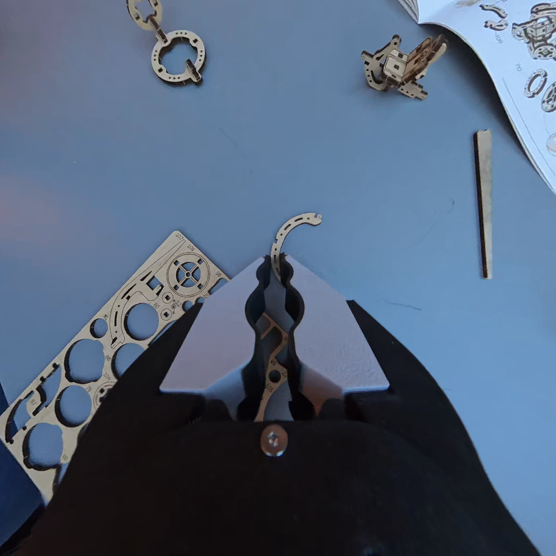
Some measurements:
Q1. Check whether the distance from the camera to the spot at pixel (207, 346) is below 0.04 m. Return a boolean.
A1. false

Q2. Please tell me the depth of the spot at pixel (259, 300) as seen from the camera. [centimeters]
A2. 10 cm

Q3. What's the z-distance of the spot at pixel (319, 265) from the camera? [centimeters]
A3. 15 cm

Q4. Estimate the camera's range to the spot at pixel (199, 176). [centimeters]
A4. 16 cm

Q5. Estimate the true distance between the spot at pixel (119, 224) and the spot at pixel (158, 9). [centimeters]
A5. 15 cm

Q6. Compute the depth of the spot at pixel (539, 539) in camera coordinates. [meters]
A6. 0.13 m

